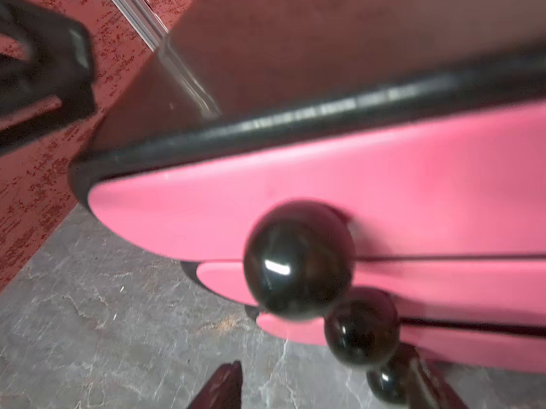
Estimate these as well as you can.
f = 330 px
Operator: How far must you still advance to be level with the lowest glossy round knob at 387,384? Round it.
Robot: around 4cm
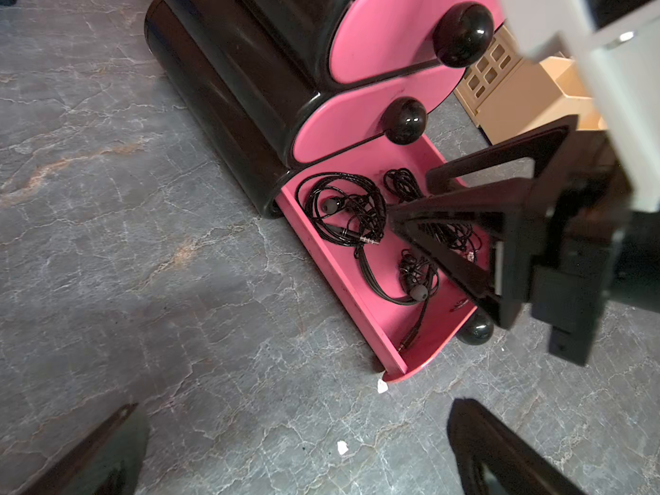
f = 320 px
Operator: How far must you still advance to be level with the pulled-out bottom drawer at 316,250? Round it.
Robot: around 14cm
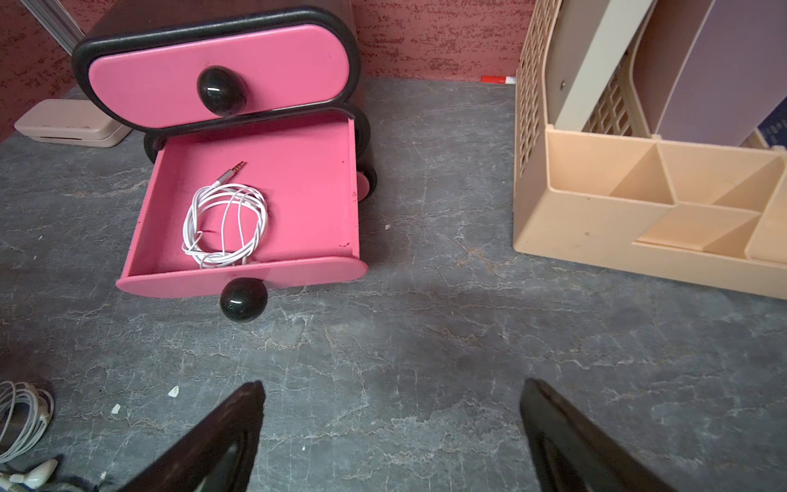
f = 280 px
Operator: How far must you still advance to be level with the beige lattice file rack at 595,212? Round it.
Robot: around 14cm
